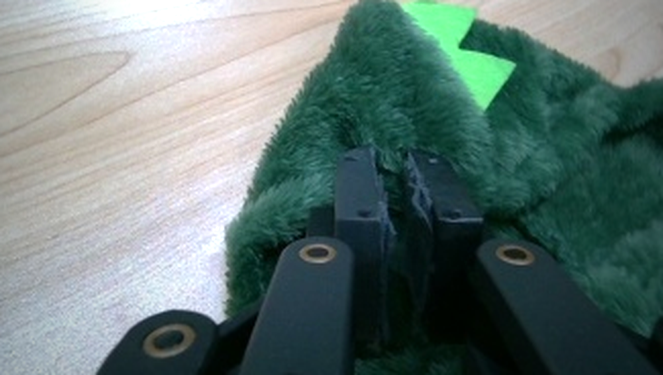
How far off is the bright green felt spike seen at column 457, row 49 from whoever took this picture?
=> Looks like 10.0 cm.
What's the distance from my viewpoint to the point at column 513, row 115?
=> Depth: 10.3 cm.
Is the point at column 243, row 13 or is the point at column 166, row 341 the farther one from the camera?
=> Looks like the point at column 243, row 13.
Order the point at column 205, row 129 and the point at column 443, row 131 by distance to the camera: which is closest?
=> That would be the point at column 443, row 131.
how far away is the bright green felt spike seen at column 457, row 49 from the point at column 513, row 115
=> 2.0 cm
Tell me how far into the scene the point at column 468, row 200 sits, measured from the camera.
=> I'd say 7.7 cm.
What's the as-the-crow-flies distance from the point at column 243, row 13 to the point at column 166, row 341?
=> Around 10.1 cm, point to point.
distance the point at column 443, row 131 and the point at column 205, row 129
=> About 6.1 cm.
